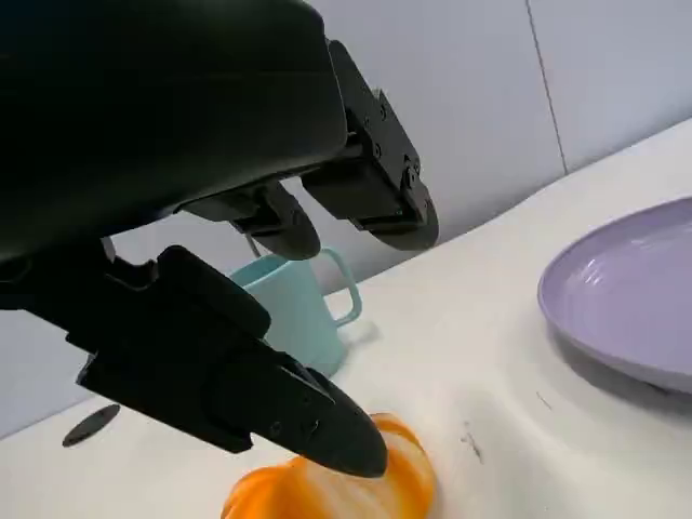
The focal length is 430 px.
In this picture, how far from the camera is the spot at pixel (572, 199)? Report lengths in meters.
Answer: 0.477
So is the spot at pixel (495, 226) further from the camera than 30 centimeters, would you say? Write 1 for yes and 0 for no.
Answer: 1
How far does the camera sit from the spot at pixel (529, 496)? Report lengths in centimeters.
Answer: 18.3
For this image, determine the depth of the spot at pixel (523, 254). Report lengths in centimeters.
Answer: 40.5
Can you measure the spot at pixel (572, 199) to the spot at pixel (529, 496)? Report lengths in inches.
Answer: 15.0
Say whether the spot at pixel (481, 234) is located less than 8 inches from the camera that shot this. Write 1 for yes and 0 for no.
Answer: 0
